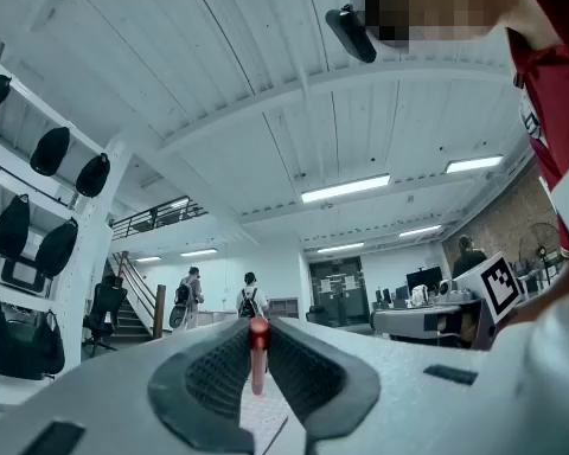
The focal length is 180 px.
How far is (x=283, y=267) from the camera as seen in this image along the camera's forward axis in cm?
435.7

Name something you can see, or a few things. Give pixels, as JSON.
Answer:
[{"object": "marker", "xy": [259, 356]}]

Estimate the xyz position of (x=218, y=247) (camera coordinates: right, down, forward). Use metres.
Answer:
(-1.849, 0.556, 4.809)

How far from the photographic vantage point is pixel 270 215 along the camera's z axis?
11.220ft

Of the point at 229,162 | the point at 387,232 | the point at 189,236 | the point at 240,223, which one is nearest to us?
the point at 229,162

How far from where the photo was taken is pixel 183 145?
1.663m

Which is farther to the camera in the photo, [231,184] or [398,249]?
[398,249]

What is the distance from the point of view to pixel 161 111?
141.9 centimetres

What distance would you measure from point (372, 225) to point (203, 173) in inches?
173.00

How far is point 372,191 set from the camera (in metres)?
3.155

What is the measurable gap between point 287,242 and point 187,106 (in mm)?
3723

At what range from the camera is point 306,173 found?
8.771 feet

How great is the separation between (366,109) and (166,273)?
6041 millimetres

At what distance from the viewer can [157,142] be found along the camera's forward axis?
162.6cm

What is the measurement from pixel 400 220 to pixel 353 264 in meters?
2.399

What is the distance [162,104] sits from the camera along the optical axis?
4.459 ft

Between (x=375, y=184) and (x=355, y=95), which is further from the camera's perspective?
(x=375, y=184)

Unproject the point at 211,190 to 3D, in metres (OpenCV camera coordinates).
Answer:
(-1.163, -0.615, 2.704)
